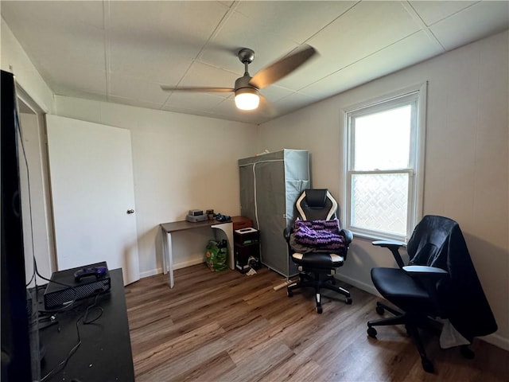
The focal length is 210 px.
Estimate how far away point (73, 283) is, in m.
1.206
